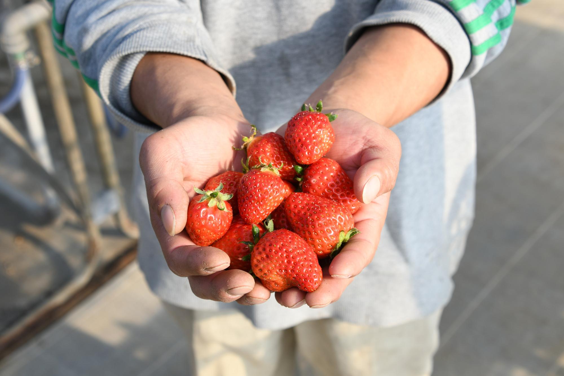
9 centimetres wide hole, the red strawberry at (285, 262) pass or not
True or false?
true
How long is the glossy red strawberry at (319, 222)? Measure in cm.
At its longest, the glossy red strawberry at (319, 222) measures roughly 4.5 centimetres.
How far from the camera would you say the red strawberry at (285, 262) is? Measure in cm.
The red strawberry at (285, 262) lies at roughly 49.4 centimetres from the camera.
